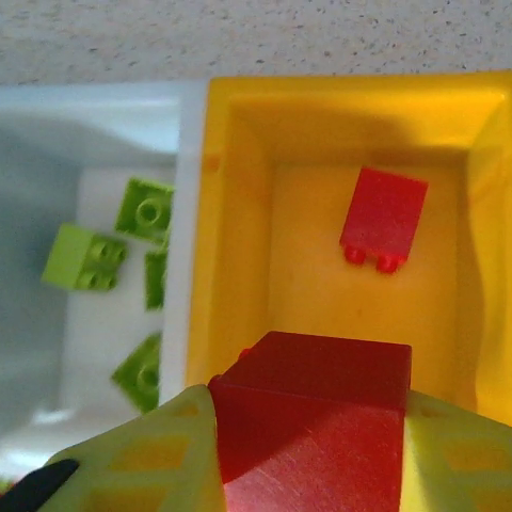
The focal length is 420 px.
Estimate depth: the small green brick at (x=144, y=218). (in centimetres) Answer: 22.0 centimetres
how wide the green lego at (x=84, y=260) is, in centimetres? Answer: 3.5 centimetres
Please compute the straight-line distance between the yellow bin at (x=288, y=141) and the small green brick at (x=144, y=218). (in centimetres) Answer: 8.8 centimetres
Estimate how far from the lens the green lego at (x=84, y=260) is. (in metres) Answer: 0.215 metres
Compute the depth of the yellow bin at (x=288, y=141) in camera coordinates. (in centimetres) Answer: 19.6 centimetres
